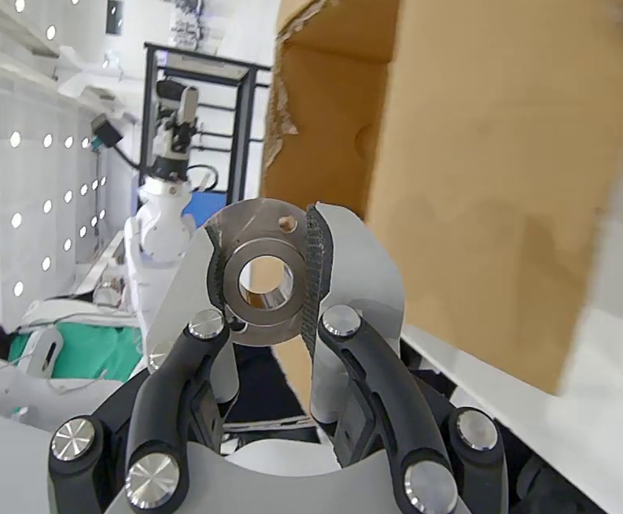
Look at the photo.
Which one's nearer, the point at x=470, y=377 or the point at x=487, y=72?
The point at x=487, y=72 is in front.
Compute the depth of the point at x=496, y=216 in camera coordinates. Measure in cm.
17 cm from the camera.
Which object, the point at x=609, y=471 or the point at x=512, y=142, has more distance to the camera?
The point at x=609, y=471 is farther.
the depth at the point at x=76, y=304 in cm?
It's roughly 93 cm from the lens.
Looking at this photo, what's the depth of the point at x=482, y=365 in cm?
It's about 36 cm away.
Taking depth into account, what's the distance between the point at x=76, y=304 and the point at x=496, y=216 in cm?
Just about 102 cm.
